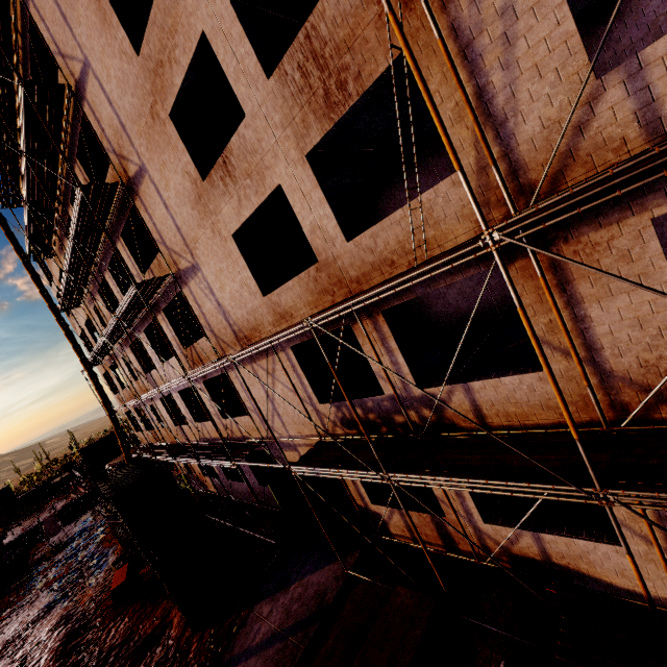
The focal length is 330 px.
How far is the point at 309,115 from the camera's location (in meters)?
7.23

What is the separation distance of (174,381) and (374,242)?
1158 centimetres

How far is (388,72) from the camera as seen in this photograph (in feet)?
20.0

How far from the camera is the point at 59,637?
15539mm

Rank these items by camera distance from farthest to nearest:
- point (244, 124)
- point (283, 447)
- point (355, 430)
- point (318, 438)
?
1. point (283, 447)
2. point (318, 438)
3. point (355, 430)
4. point (244, 124)

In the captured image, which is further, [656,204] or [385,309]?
[385,309]

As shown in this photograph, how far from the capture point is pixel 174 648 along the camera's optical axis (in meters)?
11.8

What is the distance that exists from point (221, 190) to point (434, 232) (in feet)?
22.3

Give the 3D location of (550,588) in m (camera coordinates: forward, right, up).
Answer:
(5.55, 3.62, -4.24)

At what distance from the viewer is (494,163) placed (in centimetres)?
525

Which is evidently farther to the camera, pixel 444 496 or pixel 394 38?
pixel 444 496

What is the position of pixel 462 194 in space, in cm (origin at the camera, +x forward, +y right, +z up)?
(596, 230, 249)

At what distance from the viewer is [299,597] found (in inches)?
434

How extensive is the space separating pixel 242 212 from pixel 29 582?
33294mm

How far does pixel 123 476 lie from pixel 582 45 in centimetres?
2183

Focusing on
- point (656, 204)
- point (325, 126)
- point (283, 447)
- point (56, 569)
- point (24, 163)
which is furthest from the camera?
point (56, 569)

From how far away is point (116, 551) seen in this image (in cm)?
2166

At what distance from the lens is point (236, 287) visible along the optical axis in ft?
37.9

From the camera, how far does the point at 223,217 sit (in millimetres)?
10469

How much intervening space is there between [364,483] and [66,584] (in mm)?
22946

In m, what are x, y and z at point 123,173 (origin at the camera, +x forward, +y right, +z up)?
(13.38, -8.42, 6.42)

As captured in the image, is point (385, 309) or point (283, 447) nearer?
point (385, 309)

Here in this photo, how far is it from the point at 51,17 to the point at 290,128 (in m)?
12.4
